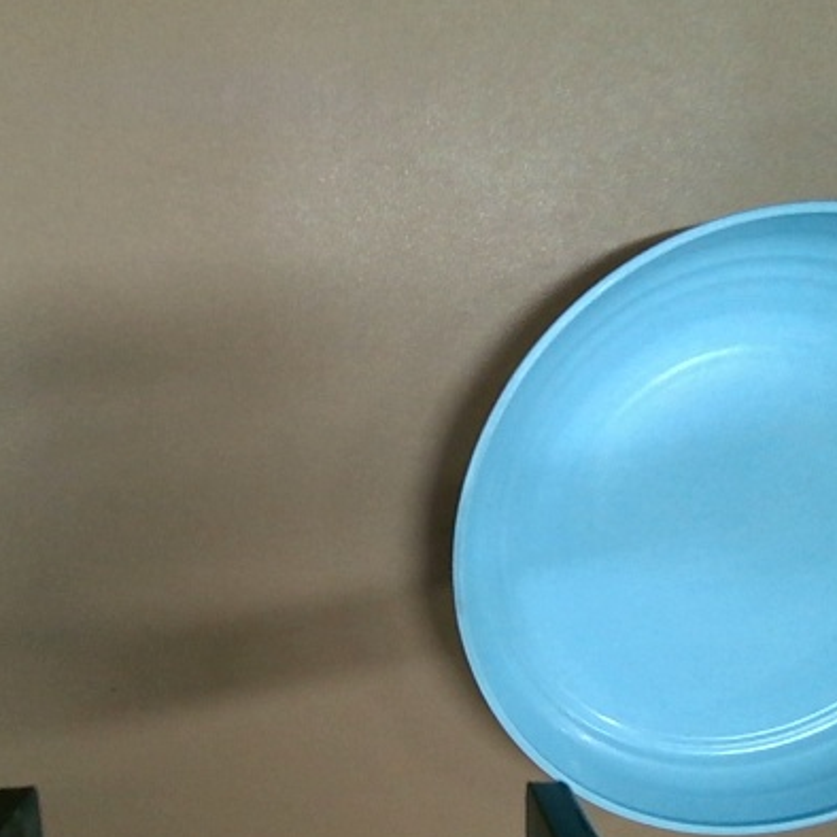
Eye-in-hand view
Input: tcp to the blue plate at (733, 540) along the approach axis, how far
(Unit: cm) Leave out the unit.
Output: 10.6
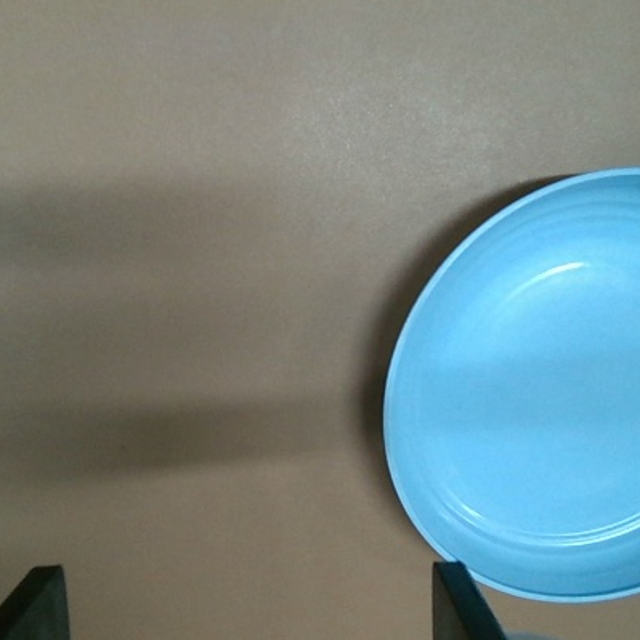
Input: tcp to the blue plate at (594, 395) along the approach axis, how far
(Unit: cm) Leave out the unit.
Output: 12.7
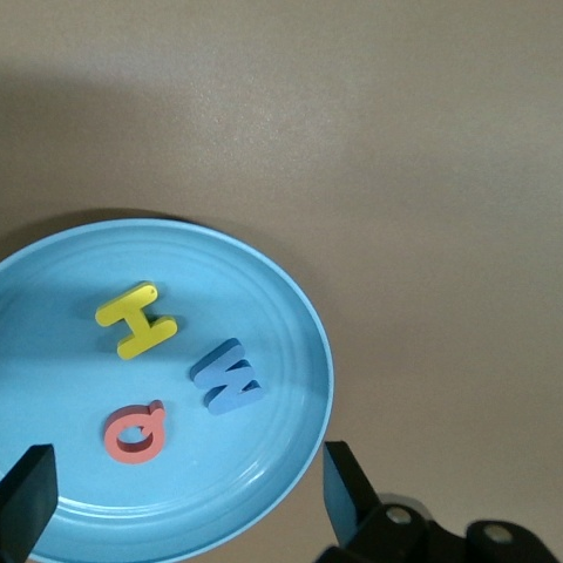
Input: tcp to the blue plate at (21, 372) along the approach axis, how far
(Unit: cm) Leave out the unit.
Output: 6.1
